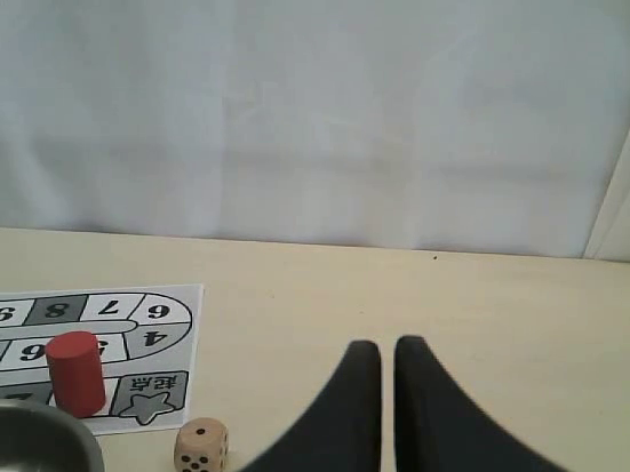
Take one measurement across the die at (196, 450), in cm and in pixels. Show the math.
True size ≈ 3.3 cm
Opposite edges: (174, 450), (226, 450)
Size in pixels = 226 − 174 = 52 px
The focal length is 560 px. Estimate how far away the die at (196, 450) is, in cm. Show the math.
Distance = focal length × true size ÷ size in pixels = 560 × 3.3 ÷ 52 = 35.5 cm
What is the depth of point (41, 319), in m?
0.531
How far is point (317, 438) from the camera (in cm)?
7.7
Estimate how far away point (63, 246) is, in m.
0.673
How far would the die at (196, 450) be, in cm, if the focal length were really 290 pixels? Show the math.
Distance = focal length × true size ÷ size in pixels = 290 × 3.3 ÷ 52 = 18.4 cm
